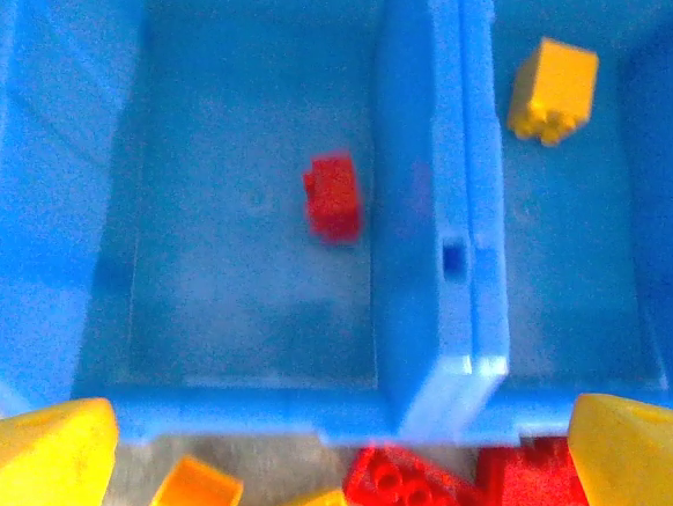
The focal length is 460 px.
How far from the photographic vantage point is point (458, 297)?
0.137 meters

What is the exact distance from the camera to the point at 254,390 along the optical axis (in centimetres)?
19.1

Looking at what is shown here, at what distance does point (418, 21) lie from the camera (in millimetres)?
168

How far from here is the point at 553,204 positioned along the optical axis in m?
0.261

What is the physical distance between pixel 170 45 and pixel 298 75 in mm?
74

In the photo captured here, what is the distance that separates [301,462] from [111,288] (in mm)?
127

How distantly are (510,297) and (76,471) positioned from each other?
222 mm

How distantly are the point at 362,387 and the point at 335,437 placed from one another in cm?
5.6

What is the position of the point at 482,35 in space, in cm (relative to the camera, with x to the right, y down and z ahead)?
(4.9, -7.3, 15.1)

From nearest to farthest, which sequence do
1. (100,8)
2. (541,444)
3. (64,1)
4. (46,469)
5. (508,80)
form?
(46,469) < (64,1) < (100,8) < (541,444) < (508,80)

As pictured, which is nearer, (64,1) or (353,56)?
(64,1)

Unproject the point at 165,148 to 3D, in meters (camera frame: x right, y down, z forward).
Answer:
(-0.093, -0.057, 0.245)

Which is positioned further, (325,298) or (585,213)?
(585,213)

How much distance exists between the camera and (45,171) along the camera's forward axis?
157 millimetres

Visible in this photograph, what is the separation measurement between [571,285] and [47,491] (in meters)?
0.256

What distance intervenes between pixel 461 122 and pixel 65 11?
0.148 m

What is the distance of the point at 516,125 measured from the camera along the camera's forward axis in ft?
0.849

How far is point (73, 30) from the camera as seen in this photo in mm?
169

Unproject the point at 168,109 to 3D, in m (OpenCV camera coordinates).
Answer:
(-0.093, -0.079, 0.248)

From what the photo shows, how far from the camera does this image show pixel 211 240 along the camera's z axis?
241mm

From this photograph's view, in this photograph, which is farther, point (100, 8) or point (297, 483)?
point (297, 483)

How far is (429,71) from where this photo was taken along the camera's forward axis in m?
0.153

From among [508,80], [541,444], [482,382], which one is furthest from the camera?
[508,80]
